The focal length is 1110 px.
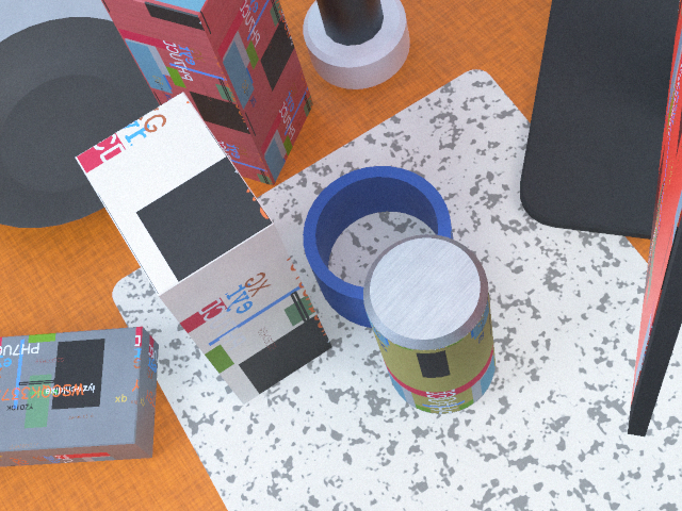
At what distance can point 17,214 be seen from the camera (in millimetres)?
769

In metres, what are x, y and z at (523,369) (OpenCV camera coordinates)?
(0.112, 0.070, 0.682)

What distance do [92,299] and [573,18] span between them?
0.38 metres

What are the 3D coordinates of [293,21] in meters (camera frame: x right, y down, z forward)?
(-0.035, -0.173, 0.824)

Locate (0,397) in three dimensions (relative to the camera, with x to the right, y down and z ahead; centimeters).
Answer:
(-21.1, 8.8, 69.1)

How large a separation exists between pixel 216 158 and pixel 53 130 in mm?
286

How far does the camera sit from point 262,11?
66.7 centimetres

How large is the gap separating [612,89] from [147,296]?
340 millimetres

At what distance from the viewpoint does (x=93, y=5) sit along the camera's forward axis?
75.62 inches

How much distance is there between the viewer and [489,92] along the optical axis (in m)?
0.77

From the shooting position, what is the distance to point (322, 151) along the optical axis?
0.77m

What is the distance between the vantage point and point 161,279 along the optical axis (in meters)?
0.55

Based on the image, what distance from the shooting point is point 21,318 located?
754mm

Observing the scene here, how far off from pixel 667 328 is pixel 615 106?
0.38 m

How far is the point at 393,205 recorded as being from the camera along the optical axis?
2.408 ft

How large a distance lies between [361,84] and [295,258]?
0.14 m

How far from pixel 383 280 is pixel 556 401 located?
6.10 inches

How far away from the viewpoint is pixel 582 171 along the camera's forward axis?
2.366 feet
